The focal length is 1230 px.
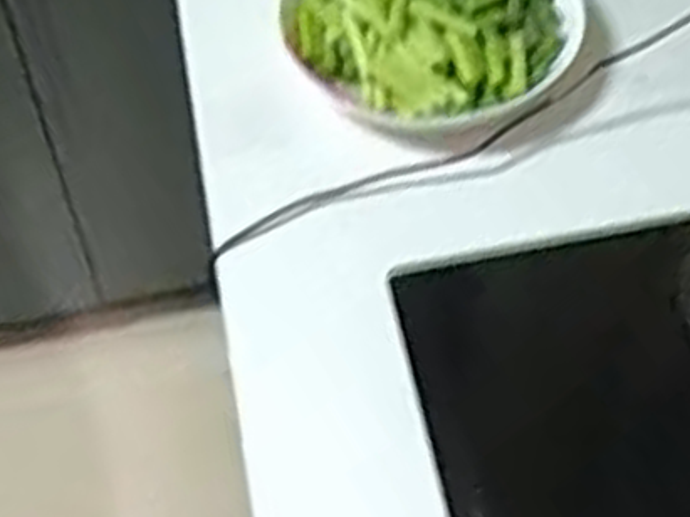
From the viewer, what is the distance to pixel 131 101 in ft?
4.52

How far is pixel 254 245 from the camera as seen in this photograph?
674mm

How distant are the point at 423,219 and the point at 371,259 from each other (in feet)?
0.12

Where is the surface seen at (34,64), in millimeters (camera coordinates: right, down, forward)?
(-322, -202, 1297)

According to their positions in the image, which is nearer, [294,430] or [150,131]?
[294,430]

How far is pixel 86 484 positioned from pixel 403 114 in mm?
1168

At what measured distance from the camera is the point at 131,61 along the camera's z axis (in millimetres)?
1326

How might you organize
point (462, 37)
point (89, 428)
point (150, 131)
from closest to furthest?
point (462, 37) < point (150, 131) < point (89, 428)

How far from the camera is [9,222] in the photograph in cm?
149.2

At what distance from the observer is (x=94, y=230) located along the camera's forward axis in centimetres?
153.1

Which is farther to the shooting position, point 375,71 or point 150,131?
point 150,131

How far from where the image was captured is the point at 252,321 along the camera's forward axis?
0.69 m

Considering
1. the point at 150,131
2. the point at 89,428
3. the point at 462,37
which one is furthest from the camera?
the point at 89,428

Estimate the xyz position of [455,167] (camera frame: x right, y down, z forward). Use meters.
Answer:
(0.063, -0.052, 0.694)

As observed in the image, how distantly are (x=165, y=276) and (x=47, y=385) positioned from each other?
0.729 ft

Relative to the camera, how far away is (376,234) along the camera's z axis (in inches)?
27.34

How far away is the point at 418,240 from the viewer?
2.298ft

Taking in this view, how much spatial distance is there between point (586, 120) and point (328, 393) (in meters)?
0.22

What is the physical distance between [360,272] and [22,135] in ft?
2.61

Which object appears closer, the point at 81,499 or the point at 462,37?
the point at 462,37

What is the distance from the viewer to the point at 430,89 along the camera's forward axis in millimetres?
681

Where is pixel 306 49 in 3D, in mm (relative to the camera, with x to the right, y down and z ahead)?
(-23, -122, 716)

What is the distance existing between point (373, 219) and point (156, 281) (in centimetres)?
94.7
